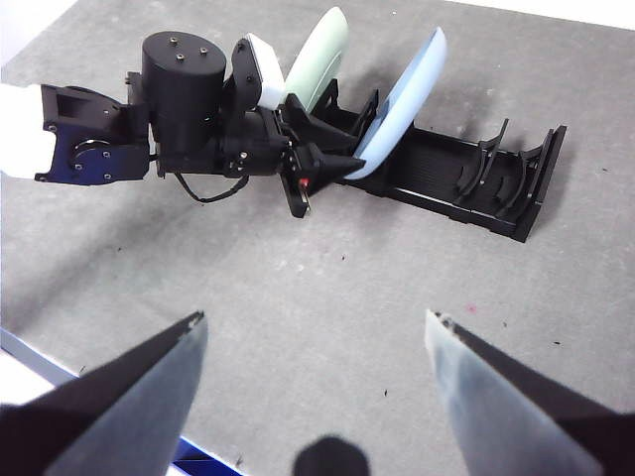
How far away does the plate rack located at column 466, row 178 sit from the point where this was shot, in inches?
It's 22.2 in away.

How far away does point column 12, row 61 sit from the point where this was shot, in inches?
It's 33.1 in away.

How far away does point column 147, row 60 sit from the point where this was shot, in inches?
It's 12.6 in away.

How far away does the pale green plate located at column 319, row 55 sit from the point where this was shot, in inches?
It's 18.3 in away.

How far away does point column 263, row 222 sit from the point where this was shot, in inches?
It's 23.3 in away.

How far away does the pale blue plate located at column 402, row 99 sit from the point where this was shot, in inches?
It's 17.4 in away.

